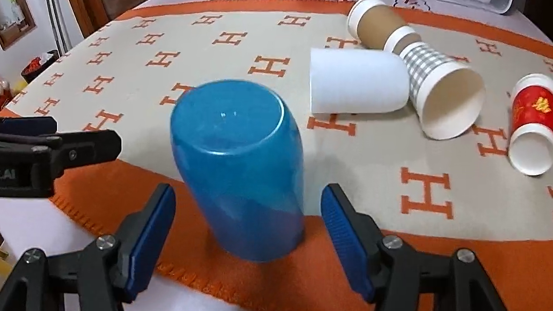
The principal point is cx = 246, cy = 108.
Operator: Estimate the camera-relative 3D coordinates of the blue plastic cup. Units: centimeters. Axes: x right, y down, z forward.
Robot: (-0.5, 1.0, 10.6)
